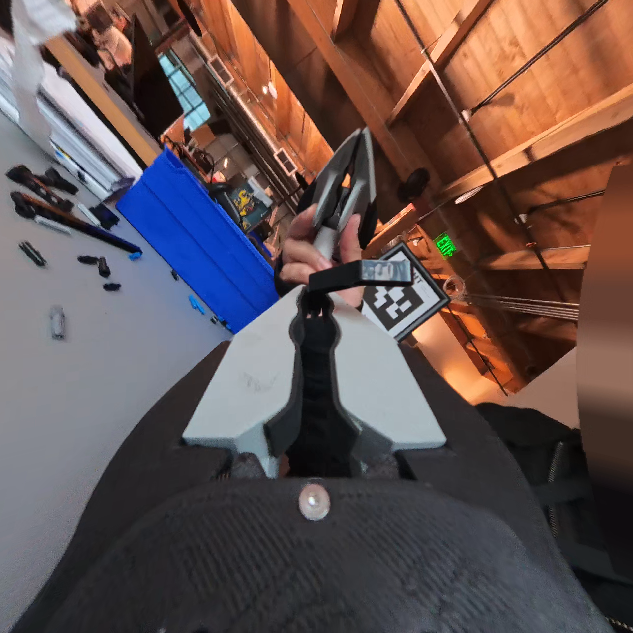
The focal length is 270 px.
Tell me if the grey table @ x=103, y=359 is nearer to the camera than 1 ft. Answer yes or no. Yes
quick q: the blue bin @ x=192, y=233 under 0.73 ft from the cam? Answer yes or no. No
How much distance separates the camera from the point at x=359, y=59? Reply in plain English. Depth: 11 ft.
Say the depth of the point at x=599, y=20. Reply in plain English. 6 ft.
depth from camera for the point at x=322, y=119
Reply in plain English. The point at x=322, y=119 sits about 13 ft away.
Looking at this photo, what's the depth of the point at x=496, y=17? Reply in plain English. Roughly 7 ft.
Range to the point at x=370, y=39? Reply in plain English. About 11 ft from the camera.
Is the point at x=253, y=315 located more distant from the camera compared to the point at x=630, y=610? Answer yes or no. Yes
